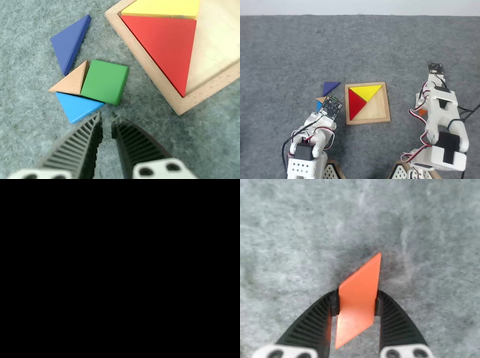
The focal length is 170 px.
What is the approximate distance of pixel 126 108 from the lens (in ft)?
0.491

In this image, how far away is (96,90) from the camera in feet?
0.492

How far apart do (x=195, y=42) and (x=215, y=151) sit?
89mm

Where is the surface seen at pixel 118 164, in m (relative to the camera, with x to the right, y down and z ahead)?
(-0.001, 0.062, 0.141)

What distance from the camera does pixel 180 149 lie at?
5.28 inches

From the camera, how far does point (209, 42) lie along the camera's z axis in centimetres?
14.4

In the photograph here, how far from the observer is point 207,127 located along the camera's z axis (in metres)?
0.133

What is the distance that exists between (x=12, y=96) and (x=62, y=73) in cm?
6.0

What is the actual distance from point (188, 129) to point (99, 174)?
82 mm

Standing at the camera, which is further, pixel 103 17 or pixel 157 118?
pixel 103 17

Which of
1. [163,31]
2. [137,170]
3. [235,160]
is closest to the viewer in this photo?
[137,170]

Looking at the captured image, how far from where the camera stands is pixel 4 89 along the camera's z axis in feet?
0.600

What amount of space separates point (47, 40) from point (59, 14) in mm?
33

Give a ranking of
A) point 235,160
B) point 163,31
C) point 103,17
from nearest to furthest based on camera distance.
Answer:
point 235,160 → point 163,31 → point 103,17

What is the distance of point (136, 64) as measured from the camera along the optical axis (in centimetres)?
15.7

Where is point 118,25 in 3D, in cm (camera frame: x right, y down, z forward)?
(-0.2, -6.1, 16.4)

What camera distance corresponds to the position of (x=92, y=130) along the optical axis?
10.7 cm

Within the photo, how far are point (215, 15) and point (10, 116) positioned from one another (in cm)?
21.5

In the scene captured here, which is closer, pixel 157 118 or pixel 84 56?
pixel 157 118

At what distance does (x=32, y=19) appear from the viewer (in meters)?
0.196

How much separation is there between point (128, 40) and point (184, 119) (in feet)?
0.277

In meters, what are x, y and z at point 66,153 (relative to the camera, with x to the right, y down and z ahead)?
(-0.028, 0.033, 0.089)

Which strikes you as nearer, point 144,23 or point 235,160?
point 235,160
